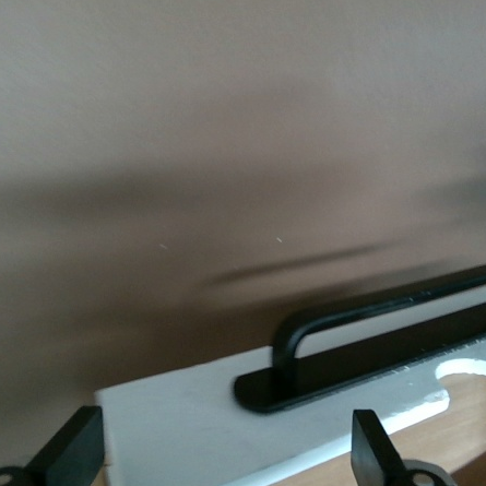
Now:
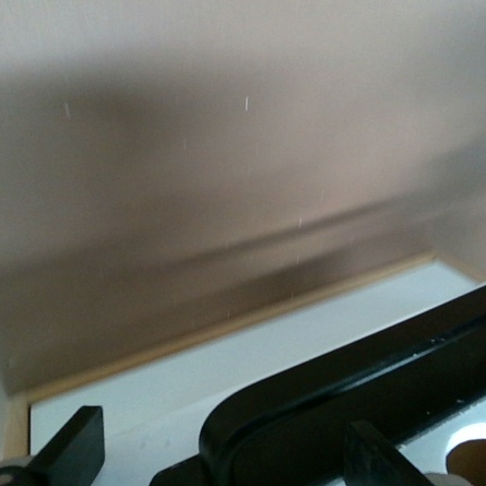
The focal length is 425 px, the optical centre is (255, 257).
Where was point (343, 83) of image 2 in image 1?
[346, 226]
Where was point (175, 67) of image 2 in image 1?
[236, 219]
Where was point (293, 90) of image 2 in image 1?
[312, 231]
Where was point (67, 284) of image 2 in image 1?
[147, 367]
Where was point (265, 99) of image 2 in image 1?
[293, 238]
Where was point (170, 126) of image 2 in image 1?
[230, 256]
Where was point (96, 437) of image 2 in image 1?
on the gripper
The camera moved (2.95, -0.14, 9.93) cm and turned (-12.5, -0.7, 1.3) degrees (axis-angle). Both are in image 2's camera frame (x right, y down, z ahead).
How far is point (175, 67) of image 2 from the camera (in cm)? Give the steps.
Match in image 1: (236, 219)
Lens distortion: small
Without the rotation = (236, 219) rotated by (12.5, 0.7, -1.3) degrees = (239, 123)
Shift in x = 239 - 175 = 64 px
Pixels from centre = 239 - 255 = -16 px
Depth = (focal length · move right - pixels from centre · move ahead) / shift = (425 · 2.95 - (-16) · 9.93) / 64 = (1253.75 - (-158.88)) / 64 = 1412.63 / 64 = 22.1 cm
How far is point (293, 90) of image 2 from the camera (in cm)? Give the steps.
Match in image 1: (312, 231)
Lens distortion: small
Without the rotation = (312, 231) rotated by (12.5, 0.7, -1.3) degrees = (318, 134)
Shift in y = 134 - 90 = 44 px
Pixels from centre = 134 - 257 = -123 px
Depth = (focal length · move down - pixels from centre · move ahead) / shift = (425 · (-0.14) - (-123) · 9.93) / 44 = (-59.5 - (-1221.39)) / 44 = 1161.89 / 44 = 26.4 cm
